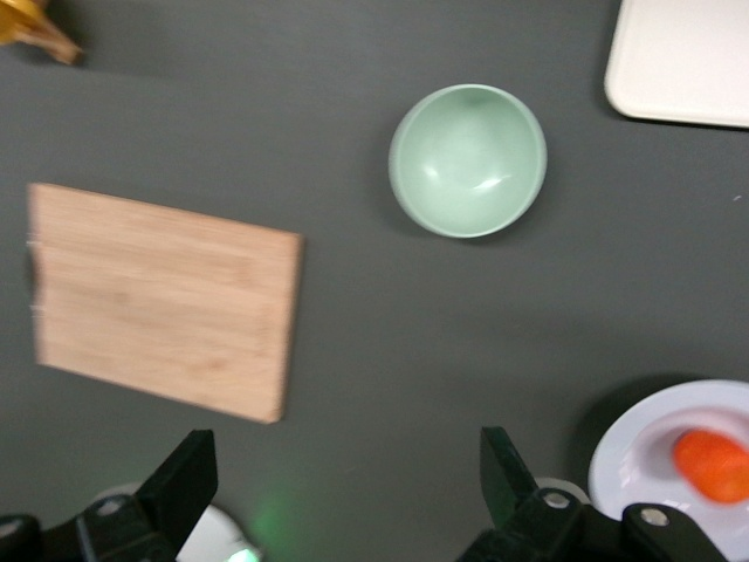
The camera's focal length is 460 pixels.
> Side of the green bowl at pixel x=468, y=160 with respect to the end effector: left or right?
right
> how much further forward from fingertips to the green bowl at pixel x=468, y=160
0.302 meters
